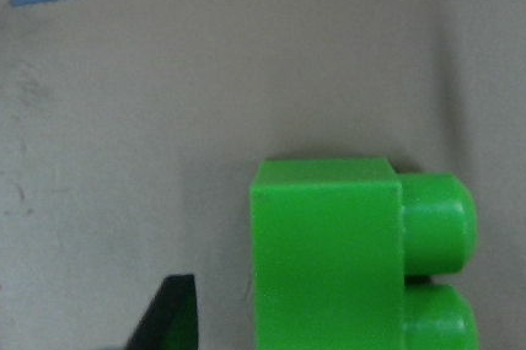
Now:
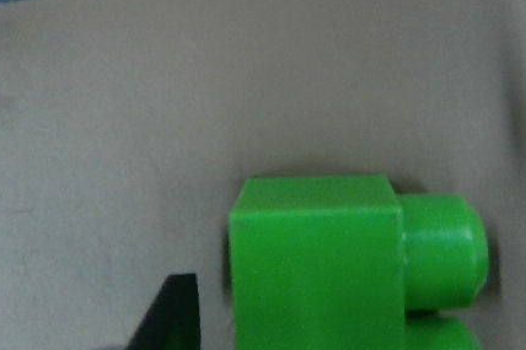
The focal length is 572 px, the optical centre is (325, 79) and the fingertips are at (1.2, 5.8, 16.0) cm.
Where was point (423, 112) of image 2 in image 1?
[419, 100]
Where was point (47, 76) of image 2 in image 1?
[82, 69]
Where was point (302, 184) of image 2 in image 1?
[311, 165]
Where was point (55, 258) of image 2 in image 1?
[88, 233]
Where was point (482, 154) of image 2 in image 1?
[472, 138]
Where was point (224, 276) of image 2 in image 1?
[240, 250]
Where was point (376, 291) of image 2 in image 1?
[378, 257]
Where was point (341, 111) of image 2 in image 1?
[345, 99]
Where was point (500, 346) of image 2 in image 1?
[491, 314]
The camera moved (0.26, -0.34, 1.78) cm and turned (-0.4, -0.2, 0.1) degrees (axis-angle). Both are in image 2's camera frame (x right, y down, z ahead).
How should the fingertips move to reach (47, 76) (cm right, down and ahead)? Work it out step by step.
Match in image 1: (82, 69)
Lens distortion: small
Corrected for the turn = (82, 69) rotated by (0.4, 0.2, -0.1) degrees = (84, 65)
Disparity in x = 84 − 47 = 37 px
Pixels from centre = 84 − 325 = -241 px
Depth = (focal length × move right − pixels from centre × move ahead) ÷ disparity = (572 × 0.26 − (-241) × 1.78) ÷ 37 = (148.72 − (-428.98)) ÷ 37 = 577.7 ÷ 37 = 15.6 cm
Right of the camera = (x − centre x) × depth ÷ focal length = (47 − 325) × 15.6 ÷ 572 = -7.6 cm
Down from the camera = (y − centre y) × depth ÷ focal length = (76 − 79) × 15.6 ÷ 572 = -0.1 cm
From the fingertips = (right, down, depth) − fingertips = (-7.6, -0.1, 15.6) − (1.2, 5.8, 16.0) = (-8.8, -5.9, -0.4) cm
If I closed now, would that point be between the fingertips? no
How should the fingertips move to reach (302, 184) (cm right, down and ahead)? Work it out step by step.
Match in image 1: (311, 165)
Lens distortion: small
Corrected for the turn = (311, 165) rotated by (0.4, 0.2, -0.1) degrees = (313, 161)
Disparity in y = 161 − 184 = -23 px
Pixels from centre = 161 − 79 = 82 px
Depth = (focal length × move down − pixels from centre × move ahead) ÷ disparity = (572 × (-0.34) − 82 × 1.78) ÷ (-23) = (-194.48 − 145.96) ÷ (-23) = -340.44 ÷ (-23) = 14.8 cm
Right of the camera = (x − centre x) × depth ÷ focal length = (302 − 325) × 14.8 ÷ 572 = -0.6 cm
Down from the camera = (y − centre y) × depth ÷ focal length = (184 − 79) × 14.8 ÷ 572 = 2.7 cm
From the fingertips = (right, down, depth) − fingertips = (-0.6, 2.7, 14.8) − (1.2, 5.8, 16.0) = (-1.8, -3.1, -1.2) cm
If I closed now, would that point be between the fingertips? no
